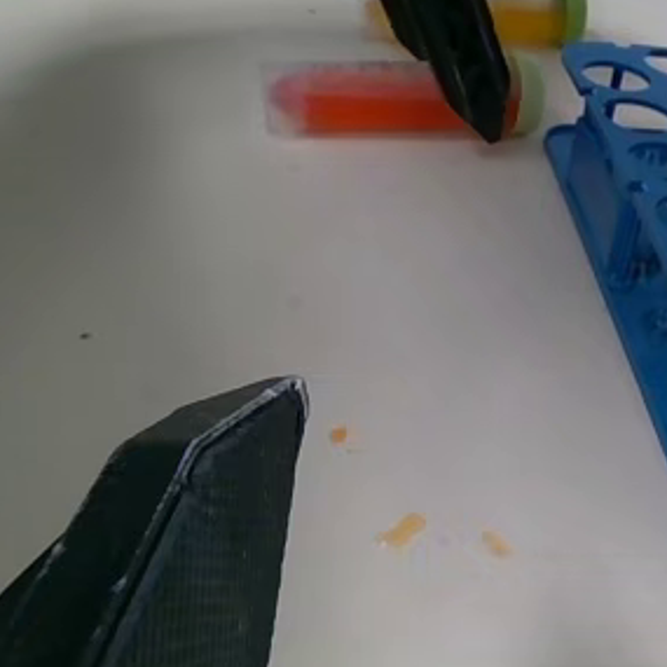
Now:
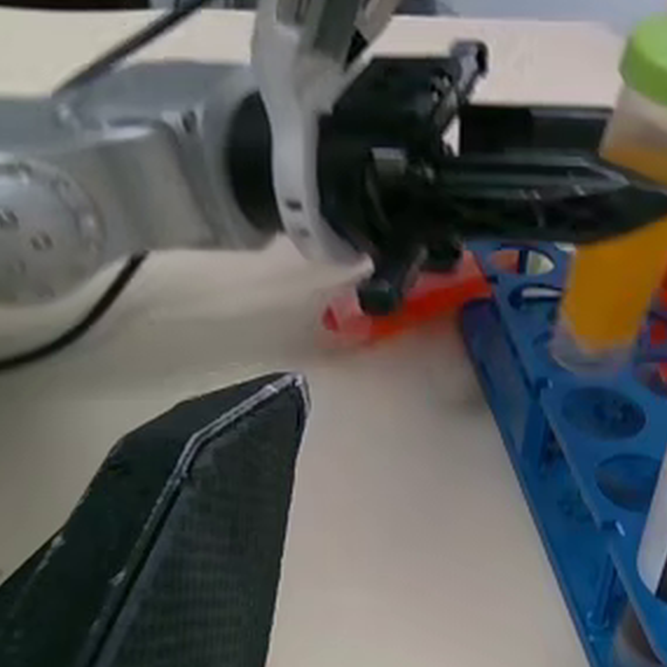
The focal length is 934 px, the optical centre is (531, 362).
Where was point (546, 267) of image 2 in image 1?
[640, 85]
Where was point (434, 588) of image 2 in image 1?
[513, 383]
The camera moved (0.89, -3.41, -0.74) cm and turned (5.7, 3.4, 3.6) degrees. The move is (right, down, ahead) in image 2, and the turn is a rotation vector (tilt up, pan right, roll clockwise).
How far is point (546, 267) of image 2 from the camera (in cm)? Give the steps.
Match in image 1: (640, 85)
Lens distortion: small
Without the rotation = (640, 85) rotated by (-5.7, -3.4, -3.6) degrees = (568, 180)
Shift in y = 180 - 267 = -87 px
Pixels from centre = 180 - 362 = -182 px
Depth = (focal length * move down - pixels from centre * move ahead) / shift = (934 * (-3.41) - (-182) * (-0.74)) / (-87) = (-3184.94 - 134.68) / (-87) = -3319.62 / (-87) = 38.2 cm
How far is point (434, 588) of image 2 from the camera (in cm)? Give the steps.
Match in image 1: (513, 383)
Lens distortion: small
Without the rotation = (513, 383) rotated by (-5.7, -3.4, -3.6) degrees = (461, 480)
Shift in y = 480 - 588 = -108 px
Pixels from centre = 480 - 362 = 118 px
Depth = (focal length * move down - pixels from centre * move ahead) / shift = (934 * (-3.41) - 118 * (-0.74)) / (-108) = (-3184.94 - (-87.32)) / (-108) = -3097.62 / (-108) = 28.7 cm
